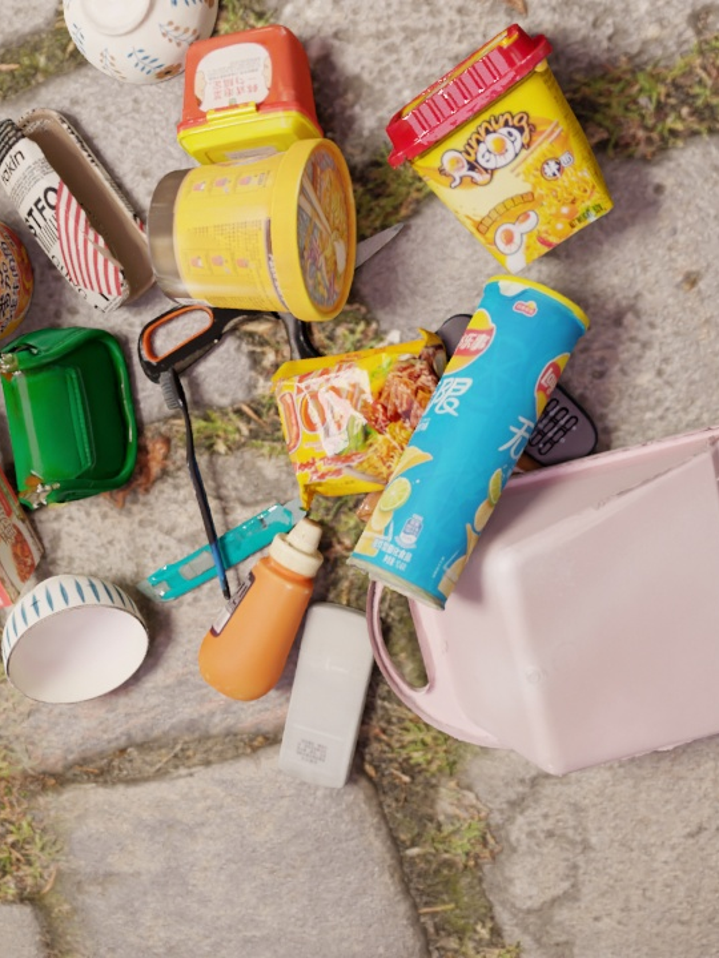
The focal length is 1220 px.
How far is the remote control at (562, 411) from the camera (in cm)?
85.3
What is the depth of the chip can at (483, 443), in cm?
78.8
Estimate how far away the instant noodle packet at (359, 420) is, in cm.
86.1
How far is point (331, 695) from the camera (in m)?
0.949
